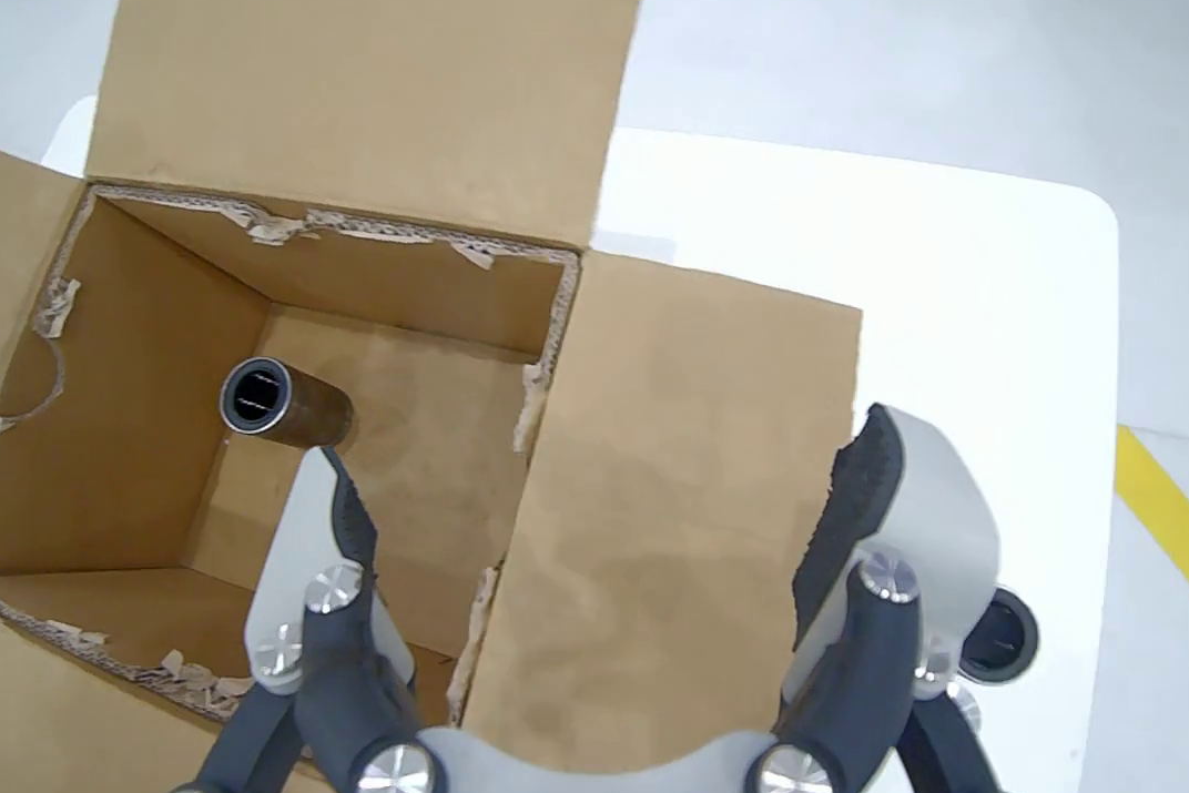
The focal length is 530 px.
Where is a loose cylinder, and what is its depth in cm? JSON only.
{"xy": [1003, 643], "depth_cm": 26.5}
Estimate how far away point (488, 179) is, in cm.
23.2
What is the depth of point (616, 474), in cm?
20.7
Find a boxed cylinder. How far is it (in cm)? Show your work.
Location: (282, 409)
Endpoints: (278, 442), (296, 370)
Size in pixels = √((296 - 278)² + (442 - 370)²) = 74 px
True size ≈ 4.8 cm
Depth = focal length × true size / size in pixels = 530 × 4.8 / 74 = 34.4 cm
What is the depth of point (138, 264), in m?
0.31
